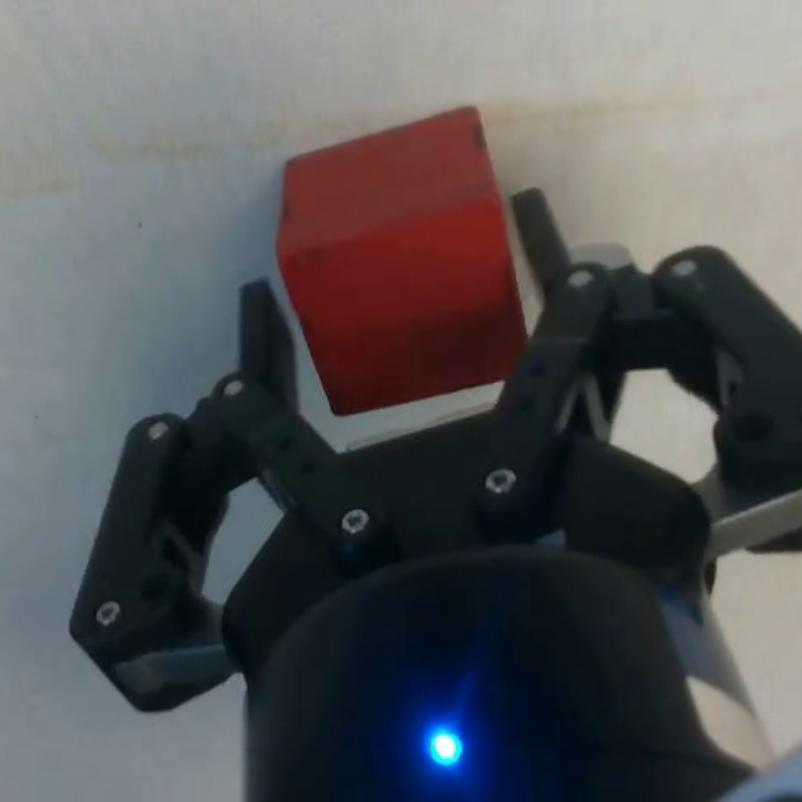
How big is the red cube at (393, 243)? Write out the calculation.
Actual span ~ 6.6 cm
Opposite edges: (365, 138), (434, 394)
Apparent span = sqrt((434 - 365)**2 + (394 - 138)**2) = 265 px
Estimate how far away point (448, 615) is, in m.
0.12
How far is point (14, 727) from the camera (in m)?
0.42
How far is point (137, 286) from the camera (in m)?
0.29
